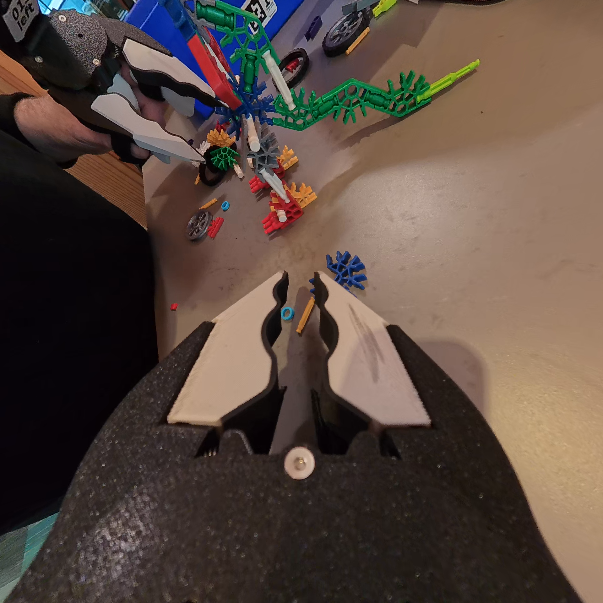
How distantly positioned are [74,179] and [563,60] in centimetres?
40.9

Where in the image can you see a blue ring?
(286, 314)

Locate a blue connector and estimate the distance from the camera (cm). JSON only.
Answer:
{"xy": [347, 269], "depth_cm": 15.8}

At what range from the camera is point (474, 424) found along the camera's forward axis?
0.206 ft

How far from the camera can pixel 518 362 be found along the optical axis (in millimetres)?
107

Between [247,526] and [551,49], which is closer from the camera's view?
[247,526]

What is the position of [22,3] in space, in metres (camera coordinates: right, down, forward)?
(-0.215, -0.229, 0.194)

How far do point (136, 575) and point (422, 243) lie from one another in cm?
16.1

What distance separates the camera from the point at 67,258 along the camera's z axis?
216mm

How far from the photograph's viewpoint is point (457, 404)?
0.068 metres

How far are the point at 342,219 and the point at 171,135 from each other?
192mm

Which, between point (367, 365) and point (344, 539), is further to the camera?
point (367, 365)

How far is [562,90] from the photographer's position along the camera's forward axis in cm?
13.1

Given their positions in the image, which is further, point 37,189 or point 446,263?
point 37,189

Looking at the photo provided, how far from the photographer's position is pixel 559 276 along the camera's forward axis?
10.9 centimetres

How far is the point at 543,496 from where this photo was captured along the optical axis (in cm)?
9.2

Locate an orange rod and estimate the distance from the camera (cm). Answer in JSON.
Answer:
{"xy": [305, 315], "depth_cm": 16.7}

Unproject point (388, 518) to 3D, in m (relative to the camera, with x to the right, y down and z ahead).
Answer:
(0.015, 0.038, 0.044)

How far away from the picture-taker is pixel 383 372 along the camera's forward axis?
7.6 centimetres

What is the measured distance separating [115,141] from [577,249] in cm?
36.2
